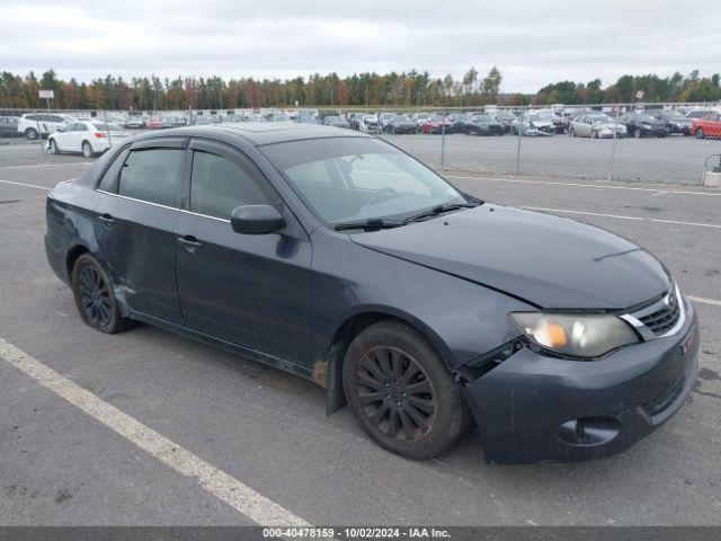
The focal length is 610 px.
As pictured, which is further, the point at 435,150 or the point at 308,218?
the point at 435,150

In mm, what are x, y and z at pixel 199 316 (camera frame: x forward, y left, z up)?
(3896, 1023, -291)

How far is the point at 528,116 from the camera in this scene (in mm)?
37656

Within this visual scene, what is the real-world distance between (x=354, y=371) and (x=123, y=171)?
2582 millimetres

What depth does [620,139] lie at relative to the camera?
105 feet

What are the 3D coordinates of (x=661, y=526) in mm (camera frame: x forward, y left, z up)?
(2561, -1262, -1073)

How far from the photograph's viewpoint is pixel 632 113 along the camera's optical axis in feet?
124

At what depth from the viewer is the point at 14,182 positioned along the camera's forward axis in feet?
51.5

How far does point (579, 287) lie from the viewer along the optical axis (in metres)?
2.75

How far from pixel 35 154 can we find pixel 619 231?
24.6 m

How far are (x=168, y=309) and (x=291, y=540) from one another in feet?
6.76

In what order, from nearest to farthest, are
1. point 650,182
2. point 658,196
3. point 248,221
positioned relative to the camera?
point 248,221, point 658,196, point 650,182

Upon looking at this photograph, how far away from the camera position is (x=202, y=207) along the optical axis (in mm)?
3865

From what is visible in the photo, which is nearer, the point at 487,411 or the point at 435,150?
the point at 487,411

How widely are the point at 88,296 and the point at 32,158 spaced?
2215cm

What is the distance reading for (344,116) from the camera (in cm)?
3759

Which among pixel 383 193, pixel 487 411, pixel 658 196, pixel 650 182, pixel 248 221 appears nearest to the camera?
pixel 487 411

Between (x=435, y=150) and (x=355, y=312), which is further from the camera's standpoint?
(x=435, y=150)

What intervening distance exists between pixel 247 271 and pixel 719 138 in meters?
32.5

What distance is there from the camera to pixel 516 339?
2.62 m

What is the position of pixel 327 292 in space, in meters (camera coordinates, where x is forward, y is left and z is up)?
(3.16, 0.17, -0.11)

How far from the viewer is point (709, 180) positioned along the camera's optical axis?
12914 millimetres

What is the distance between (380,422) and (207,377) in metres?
1.45
